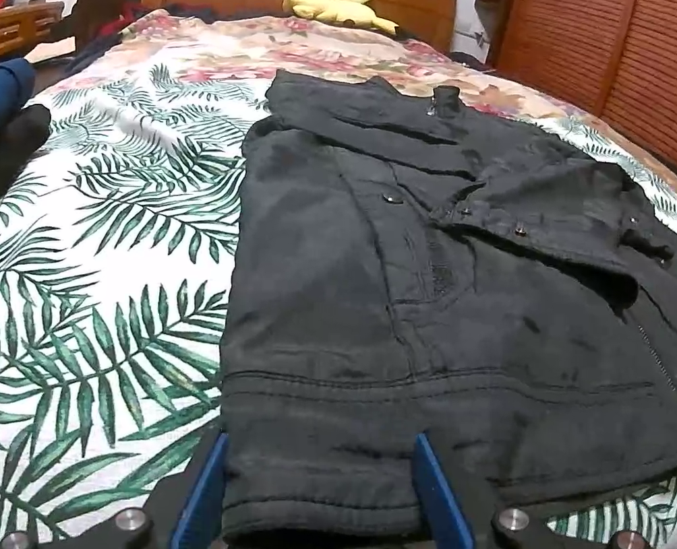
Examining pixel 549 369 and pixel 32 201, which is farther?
pixel 32 201

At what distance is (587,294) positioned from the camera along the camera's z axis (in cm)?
20.4

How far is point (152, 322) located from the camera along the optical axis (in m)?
0.162

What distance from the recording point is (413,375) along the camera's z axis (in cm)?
13.8

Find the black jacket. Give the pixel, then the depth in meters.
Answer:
(465,302), 0.175 meters

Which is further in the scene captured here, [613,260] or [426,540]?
[613,260]

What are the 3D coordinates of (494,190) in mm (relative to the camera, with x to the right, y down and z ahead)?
(124, -70, 313)

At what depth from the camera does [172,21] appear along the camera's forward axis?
126.5 centimetres

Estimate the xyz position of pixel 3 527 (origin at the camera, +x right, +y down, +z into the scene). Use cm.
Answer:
(-10.7, 7.5, 8.0)

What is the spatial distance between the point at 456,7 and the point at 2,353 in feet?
7.624

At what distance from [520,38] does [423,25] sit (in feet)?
1.665

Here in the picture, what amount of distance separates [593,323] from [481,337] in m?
0.084

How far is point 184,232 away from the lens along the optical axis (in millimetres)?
226

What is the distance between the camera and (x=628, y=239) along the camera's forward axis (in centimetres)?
34.9

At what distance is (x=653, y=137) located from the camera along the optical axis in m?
0.896

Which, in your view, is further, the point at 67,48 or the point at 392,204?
the point at 67,48

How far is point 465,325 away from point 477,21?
234.6cm

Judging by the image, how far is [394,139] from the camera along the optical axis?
42.7cm
